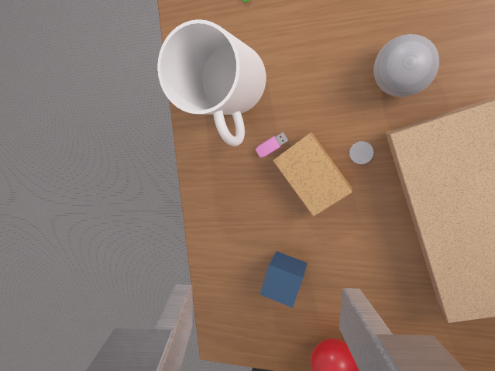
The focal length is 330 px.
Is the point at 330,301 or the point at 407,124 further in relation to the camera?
the point at 330,301

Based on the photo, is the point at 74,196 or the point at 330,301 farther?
the point at 74,196

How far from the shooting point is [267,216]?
1.372 feet

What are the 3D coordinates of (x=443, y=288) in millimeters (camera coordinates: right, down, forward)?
(198, 104, 331)

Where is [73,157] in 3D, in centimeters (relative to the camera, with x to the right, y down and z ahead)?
(-81.3, -13.0, 153.6)

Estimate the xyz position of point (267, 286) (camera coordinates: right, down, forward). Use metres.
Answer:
(0.024, 0.120, 0.391)

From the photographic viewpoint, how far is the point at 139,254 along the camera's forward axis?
5.043 ft

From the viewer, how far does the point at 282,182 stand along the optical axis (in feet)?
1.325

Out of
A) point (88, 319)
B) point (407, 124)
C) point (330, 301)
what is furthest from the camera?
point (88, 319)

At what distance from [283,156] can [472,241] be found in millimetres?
203

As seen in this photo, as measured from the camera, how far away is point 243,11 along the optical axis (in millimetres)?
377

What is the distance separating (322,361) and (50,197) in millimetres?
1643

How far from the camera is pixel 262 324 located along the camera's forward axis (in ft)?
1.481

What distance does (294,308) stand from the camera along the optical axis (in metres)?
0.433

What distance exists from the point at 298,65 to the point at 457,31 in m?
0.157

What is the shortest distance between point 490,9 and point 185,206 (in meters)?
0.395

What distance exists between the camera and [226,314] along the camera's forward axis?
1.525 ft

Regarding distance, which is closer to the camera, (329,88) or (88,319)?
(329,88)

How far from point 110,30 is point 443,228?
4.749ft

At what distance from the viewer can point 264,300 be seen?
443 mm

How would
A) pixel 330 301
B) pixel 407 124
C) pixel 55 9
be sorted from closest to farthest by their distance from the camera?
pixel 407 124 < pixel 330 301 < pixel 55 9

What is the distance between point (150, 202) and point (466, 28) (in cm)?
133.0

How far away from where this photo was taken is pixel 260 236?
42.6 cm
